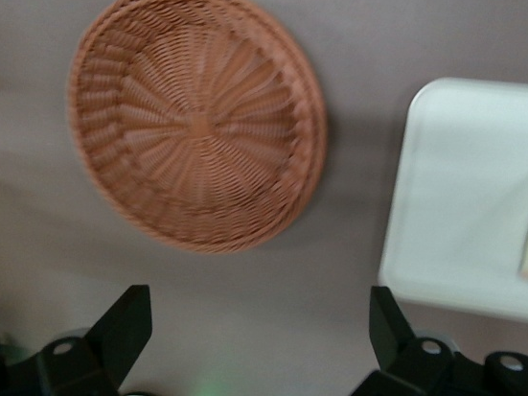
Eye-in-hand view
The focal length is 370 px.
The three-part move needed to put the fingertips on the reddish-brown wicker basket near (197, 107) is 3.7 inches left, 3.1 inches up and 11.2 inches forward.
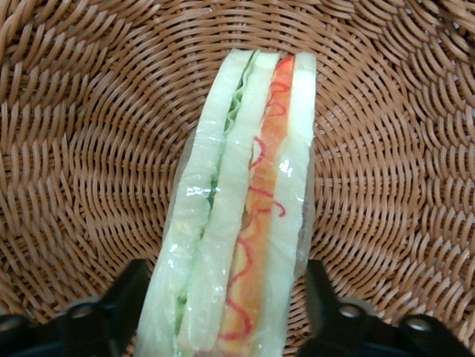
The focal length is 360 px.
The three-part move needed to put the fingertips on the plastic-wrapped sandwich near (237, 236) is 0.2 inches right, 1.2 inches up and 1.3 inches back.
